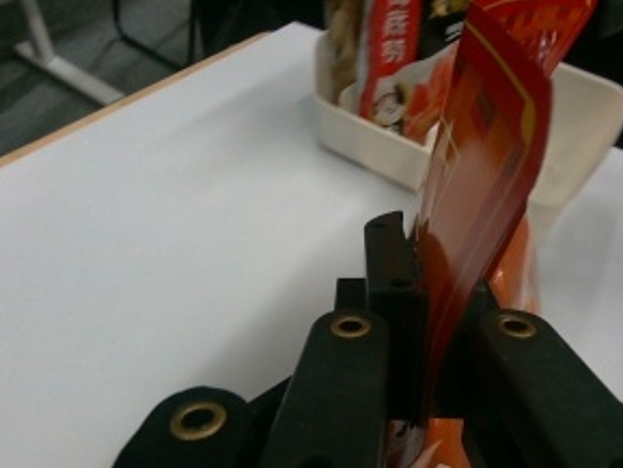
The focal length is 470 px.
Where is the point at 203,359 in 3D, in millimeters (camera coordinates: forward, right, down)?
(278, -61, 72)

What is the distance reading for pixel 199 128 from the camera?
0.432 m

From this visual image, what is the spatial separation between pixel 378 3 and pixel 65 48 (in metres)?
1.795

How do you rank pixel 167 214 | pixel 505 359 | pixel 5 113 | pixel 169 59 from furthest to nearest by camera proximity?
pixel 169 59
pixel 5 113
pixel 167 214
pixel 505 359

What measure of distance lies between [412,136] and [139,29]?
1.841 meters

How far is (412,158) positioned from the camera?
35.7 centimetres

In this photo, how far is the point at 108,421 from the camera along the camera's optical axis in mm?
252

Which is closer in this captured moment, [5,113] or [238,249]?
[238,249]

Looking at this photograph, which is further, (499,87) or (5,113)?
(5,113)

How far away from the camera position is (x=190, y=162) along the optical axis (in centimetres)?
39.9

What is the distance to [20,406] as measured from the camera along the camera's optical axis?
0.841 ft

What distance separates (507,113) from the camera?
6.2cm

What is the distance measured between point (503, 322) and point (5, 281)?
32.3 cm

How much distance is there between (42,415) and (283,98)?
0.338 m

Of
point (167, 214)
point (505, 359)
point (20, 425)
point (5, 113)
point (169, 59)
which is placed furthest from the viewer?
point (169, 59)

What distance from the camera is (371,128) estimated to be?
363 mm

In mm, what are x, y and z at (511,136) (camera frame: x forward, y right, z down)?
(60, 27, -13)

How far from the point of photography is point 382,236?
0.103 metres

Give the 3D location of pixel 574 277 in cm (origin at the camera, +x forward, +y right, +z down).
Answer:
(33.3, 19.9, 3.3)

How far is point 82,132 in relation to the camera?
1.372 feet

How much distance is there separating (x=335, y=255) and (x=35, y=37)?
5.458ft

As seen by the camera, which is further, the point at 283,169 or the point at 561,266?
the point at 283,169

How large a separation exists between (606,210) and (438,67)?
19.6cm
